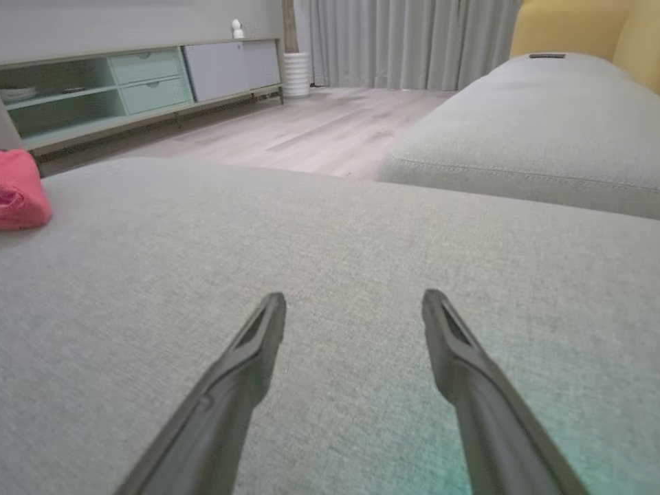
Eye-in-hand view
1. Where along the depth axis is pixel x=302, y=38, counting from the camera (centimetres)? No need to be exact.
The depth is 374 cm.
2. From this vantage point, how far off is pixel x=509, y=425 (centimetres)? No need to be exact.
Looks like 6 cm.
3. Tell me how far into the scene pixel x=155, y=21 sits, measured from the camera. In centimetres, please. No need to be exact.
I'd estimate 241 cm.
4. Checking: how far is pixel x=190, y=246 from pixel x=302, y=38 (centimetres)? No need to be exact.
The distance is about 415 cm.
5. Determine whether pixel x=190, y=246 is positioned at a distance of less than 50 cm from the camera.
yes
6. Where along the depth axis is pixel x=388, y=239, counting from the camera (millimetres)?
That's 211 mm.
